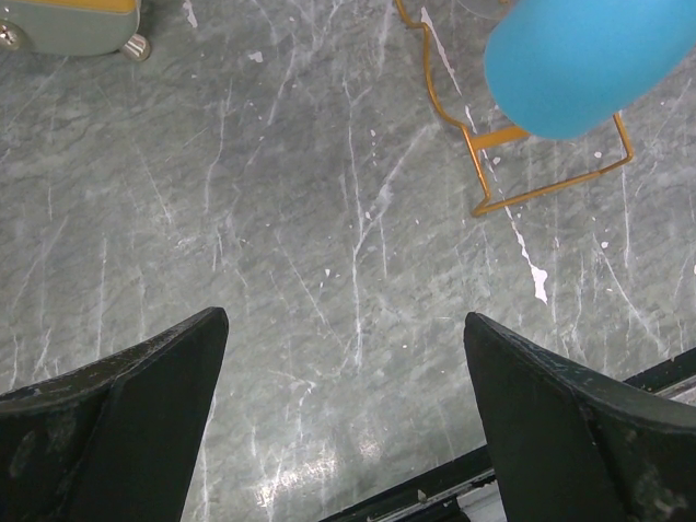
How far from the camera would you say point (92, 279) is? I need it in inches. 15.2 inches
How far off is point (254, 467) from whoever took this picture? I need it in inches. 15.2 inches
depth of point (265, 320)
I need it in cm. 39.9 centimetres
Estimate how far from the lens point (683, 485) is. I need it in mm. 56 millimetres
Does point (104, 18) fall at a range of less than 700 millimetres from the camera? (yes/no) Yes
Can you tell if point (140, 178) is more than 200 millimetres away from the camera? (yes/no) Yes
